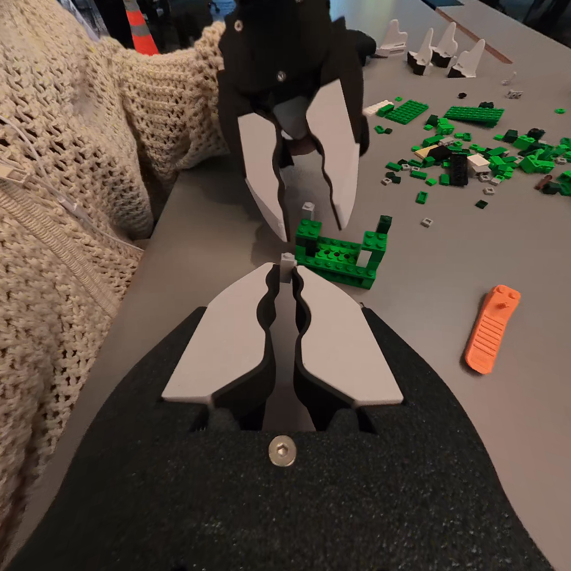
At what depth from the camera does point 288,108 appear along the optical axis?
0.184 metres

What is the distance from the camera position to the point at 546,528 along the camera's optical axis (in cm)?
11.7

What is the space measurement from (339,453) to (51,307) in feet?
0.579

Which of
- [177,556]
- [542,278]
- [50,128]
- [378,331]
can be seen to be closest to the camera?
[177,556]

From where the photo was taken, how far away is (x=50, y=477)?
134 millimetres

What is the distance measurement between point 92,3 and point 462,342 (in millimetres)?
5302

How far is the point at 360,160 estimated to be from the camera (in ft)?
0.945

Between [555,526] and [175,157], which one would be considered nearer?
[555,526]

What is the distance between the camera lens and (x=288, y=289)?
0.642 feet

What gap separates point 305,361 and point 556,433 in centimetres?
17.4

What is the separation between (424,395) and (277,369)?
0.361 feet

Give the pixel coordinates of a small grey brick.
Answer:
(287, 266)

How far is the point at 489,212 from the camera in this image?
23.4cm

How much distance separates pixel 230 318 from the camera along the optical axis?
8.8 centimetres

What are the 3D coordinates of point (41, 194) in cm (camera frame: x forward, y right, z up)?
(14.1, -14.3, 5.4)

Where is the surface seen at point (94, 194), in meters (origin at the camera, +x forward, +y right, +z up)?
(0.180, -0.143, 0.069)

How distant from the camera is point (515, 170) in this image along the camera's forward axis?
267mm

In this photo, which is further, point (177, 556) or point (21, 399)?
point (21, 399)
